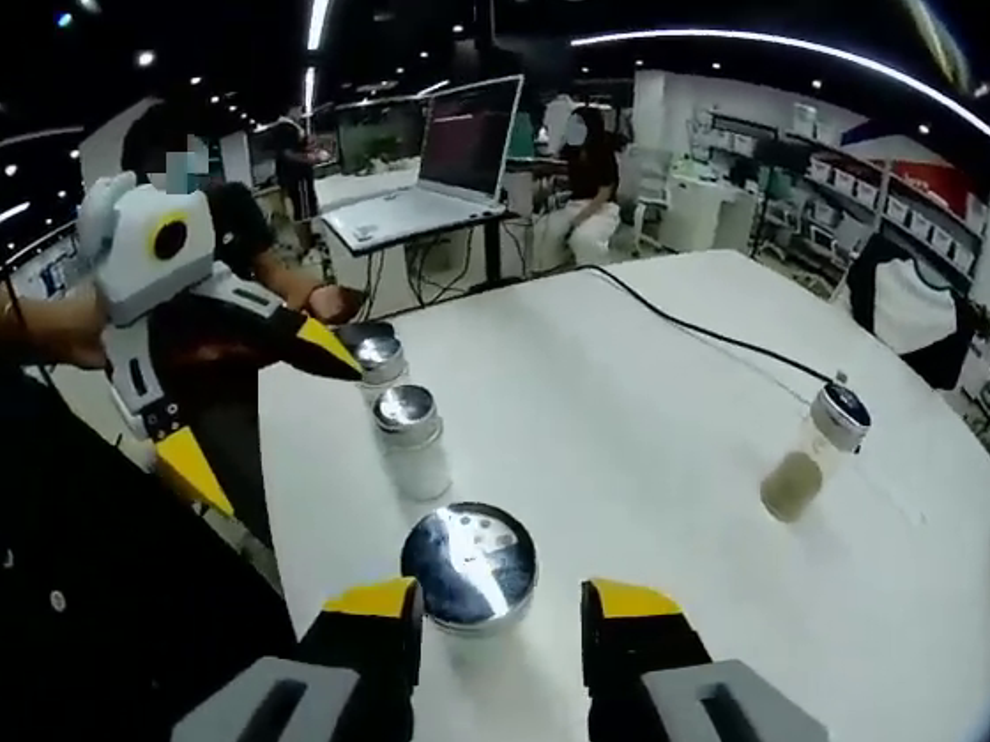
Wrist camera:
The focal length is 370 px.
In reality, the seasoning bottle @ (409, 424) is 0.041 m wide.
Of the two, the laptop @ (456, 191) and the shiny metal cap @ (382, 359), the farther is the laptop.
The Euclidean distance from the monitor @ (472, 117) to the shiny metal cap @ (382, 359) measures 0.545 m.
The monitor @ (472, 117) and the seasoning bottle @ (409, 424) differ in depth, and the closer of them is the seasoning bottle.
